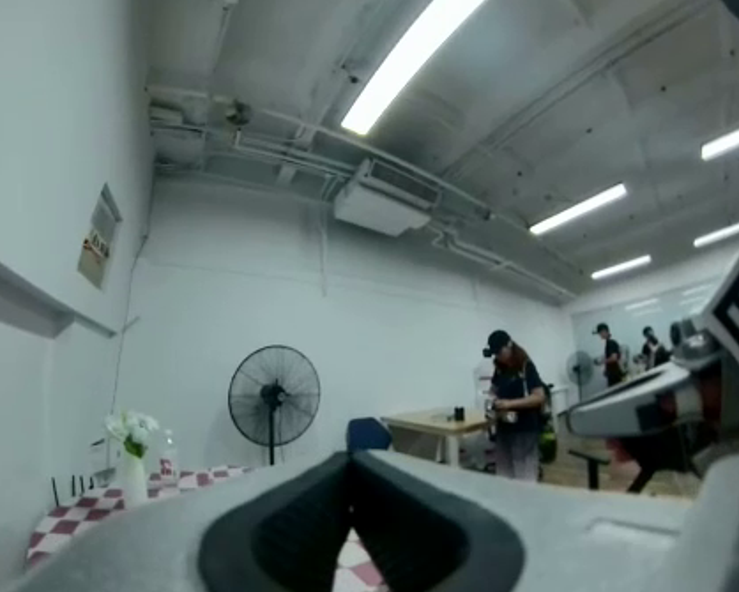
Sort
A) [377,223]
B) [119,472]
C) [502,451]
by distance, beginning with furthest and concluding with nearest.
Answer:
[377,223]
[502,451]
[119,472]

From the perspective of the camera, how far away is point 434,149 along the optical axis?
8.493 ft

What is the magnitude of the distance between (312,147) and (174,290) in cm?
176.2

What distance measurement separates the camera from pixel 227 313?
205.1 centimetres

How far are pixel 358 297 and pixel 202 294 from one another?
5.008 feet

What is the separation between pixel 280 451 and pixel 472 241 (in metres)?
3.488

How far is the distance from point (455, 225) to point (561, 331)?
475.3 cm

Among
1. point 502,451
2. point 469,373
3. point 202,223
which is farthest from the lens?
point 469,373

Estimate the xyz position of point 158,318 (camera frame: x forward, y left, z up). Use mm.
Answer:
(1726, 1657, -153)

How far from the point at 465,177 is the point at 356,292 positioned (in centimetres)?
195.9

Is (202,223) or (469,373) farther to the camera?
(469,373)

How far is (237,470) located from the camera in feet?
3.026

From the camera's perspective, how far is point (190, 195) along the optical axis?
2119 millimetres

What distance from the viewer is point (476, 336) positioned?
12.379 ft

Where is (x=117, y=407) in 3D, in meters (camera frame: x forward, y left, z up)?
(1.350, 1.825, -0.784)

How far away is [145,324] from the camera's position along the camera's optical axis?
5.445 feet

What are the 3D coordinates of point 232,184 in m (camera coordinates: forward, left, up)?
(2.327, 1.306, 1.116)

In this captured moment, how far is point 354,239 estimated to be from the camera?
301.6cm

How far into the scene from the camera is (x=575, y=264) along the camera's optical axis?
16.507 feet

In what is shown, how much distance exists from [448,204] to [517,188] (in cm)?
98.7

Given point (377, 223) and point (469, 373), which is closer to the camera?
point (377, 223)

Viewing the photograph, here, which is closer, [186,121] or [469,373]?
[186,121]

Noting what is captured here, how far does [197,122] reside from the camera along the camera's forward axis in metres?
1.657
